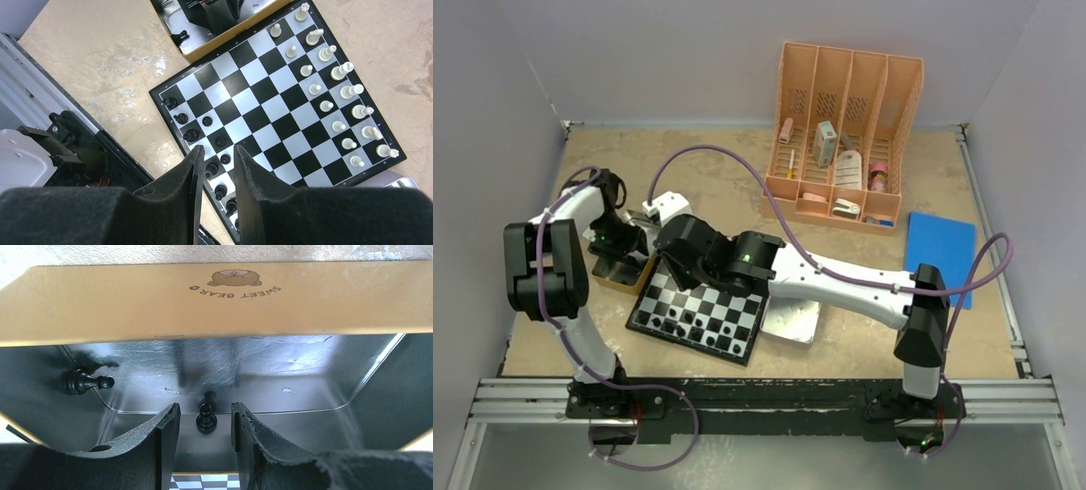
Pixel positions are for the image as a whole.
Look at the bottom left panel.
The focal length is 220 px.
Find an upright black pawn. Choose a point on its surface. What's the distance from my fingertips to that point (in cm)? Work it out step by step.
Where the fingertips would meet: at (208, 406), depth ~ 14.8 cm
Upright black pawn: at (207, 418), depth ~ 15.6 cm
Forward = object depth - fingertip depth = 15.6 - 14.8 = 0.8 cm
Right of the fingertips ~ -0.1 cm
Down from the fingertips ~ 1.0 cm
Straight-line distance = sqrt(forward**2 + right**2 + down**2) = sqrt(0.8**2 + (-0.1)**2 + 1.0**2) = 1.3 cm
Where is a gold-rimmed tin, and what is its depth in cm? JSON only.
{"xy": [152, 301], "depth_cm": 7.0}
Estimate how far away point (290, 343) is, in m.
0.120
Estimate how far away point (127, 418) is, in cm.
16.8
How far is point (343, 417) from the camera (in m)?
0.164
